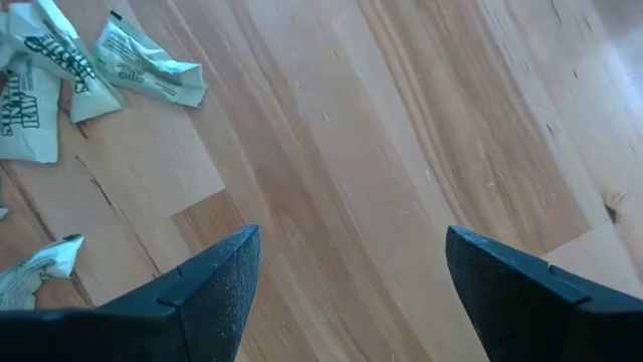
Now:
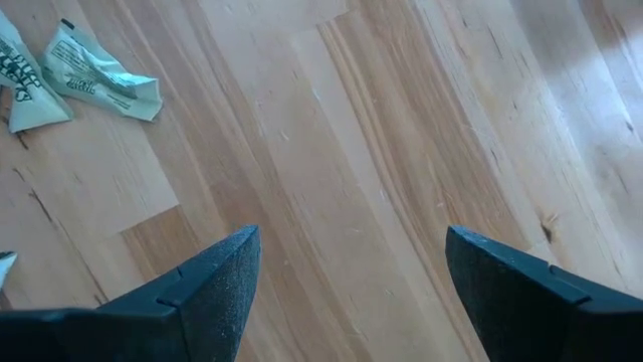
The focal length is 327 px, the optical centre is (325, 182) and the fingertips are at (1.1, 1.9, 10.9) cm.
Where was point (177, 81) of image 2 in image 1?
[219, 66]
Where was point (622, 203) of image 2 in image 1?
out of view
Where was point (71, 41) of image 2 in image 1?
[120, 32]
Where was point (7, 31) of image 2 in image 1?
[63, 26]
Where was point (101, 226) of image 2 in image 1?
[155, 210]
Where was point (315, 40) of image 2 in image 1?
[356, 17]
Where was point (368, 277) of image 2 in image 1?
[414, 258]
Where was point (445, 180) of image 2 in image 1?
[496, 158]
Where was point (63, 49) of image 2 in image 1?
[113, 40]
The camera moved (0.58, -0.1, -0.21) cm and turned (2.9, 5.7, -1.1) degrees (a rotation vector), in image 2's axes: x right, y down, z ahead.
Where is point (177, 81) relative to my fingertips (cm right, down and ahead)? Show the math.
Match in image 1: (219, 66)
Lens distortion: small
Corrected for the turn = (219, 66) rotated by (-2.9, -5.7, 1.1) degrees = (186, 78)
Shift in x = 186 - 177 = 9 px, too small to triangulate
Depth ~ 16.7 cm
Right of the camera = (x - centre x) * depth / focal length = (177 - 325) * 16.7 / 327 = -7.6 cm
Down from the camera = (y - centre y) * depth / focal length = (81 - 182) * 16.7 / 327 = -5.2 cm
Offset = (right, down, depth) - fingertips = (-7.6, -5.2, 16.7) - (1.1, 1.9, 10.9) = (-8.7, -7.1, 5.8) cm
Between the fingers? no
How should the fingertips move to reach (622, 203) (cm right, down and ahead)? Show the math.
Match in image 1: out of view, so can't triangulate
Depth ~ 20.4 cm
Right of the camera ~ 18.7 cm
Down from the camera ~ 1.4 cm
Offset = (right, down, depth) - fingertips = (18.7, 1.4, 20.4) - (1.1, 1.9, 10.9) = (17.6, -0.5, 9.5) cm
Between the fingers? no
